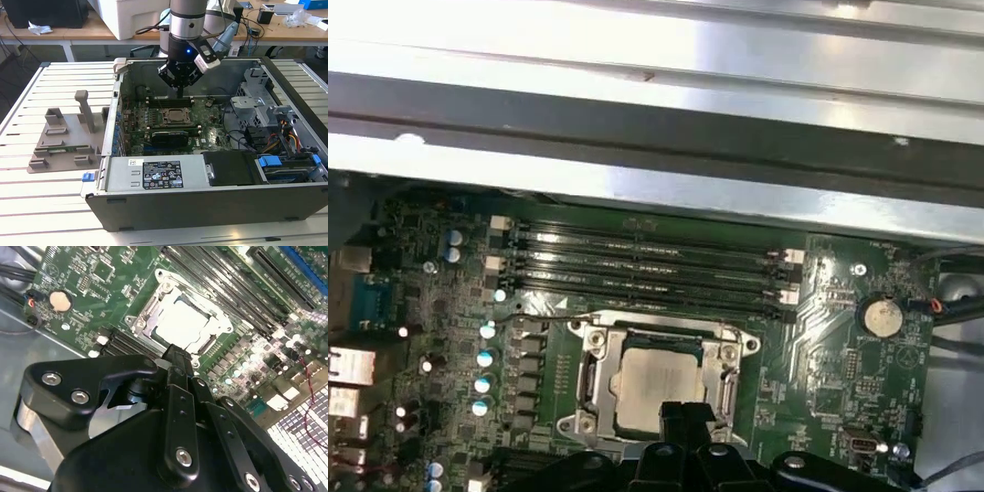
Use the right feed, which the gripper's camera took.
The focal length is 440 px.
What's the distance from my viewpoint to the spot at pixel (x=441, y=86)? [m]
Roughly 0.085 m
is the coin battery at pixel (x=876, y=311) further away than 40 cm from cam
Nope
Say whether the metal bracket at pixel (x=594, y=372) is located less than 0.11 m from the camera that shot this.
Nope
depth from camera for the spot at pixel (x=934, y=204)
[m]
Roughly 0.085 m
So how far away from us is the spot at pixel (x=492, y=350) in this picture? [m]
Roughly 0.236 m
